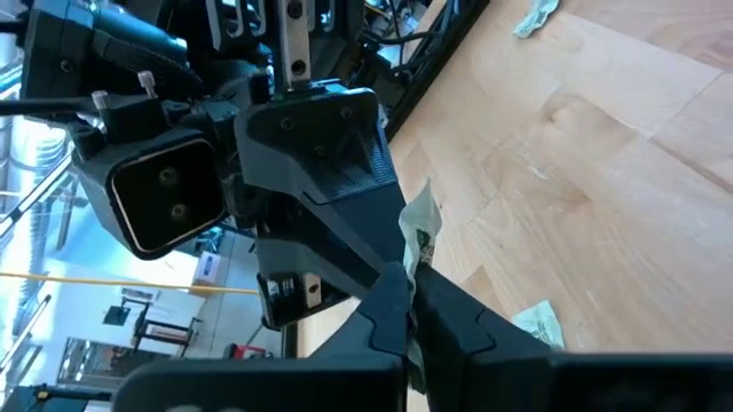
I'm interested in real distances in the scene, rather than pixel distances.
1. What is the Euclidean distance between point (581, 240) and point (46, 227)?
5521 mm
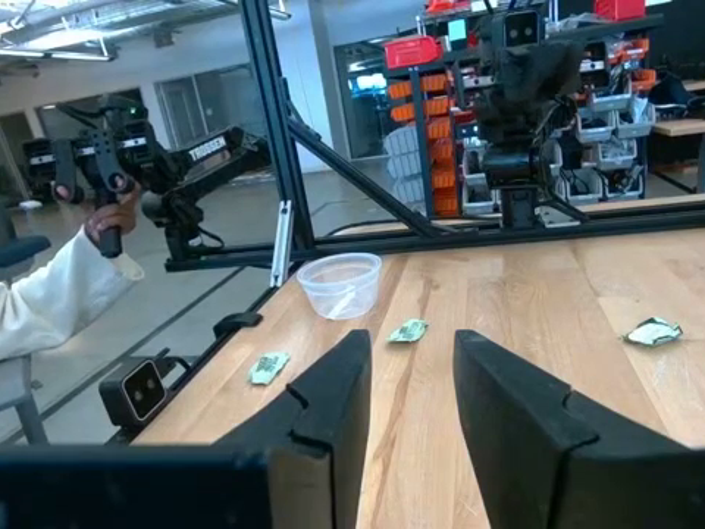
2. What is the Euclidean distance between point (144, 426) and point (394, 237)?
487 mm
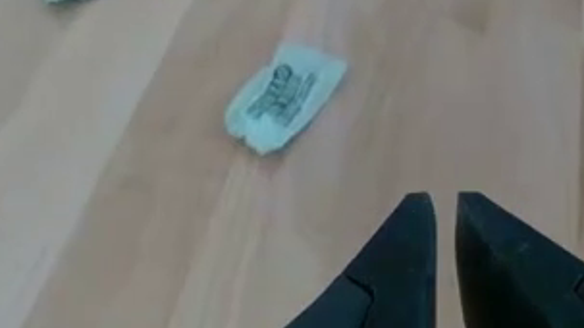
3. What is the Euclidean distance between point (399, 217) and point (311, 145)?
164 mm
